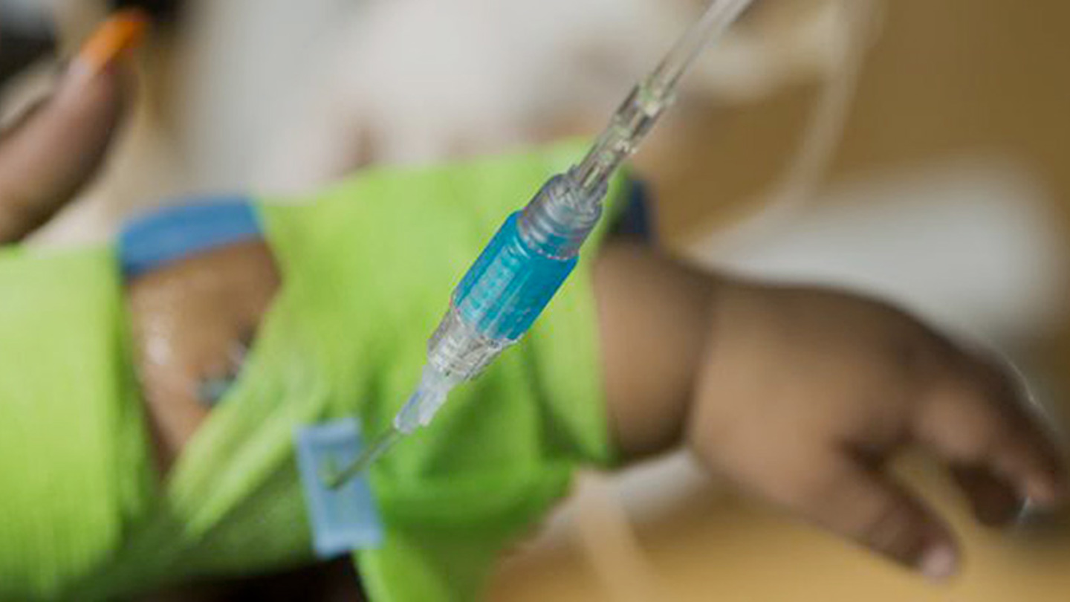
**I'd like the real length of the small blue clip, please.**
1.8 cm

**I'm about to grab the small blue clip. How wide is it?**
0.9 cm

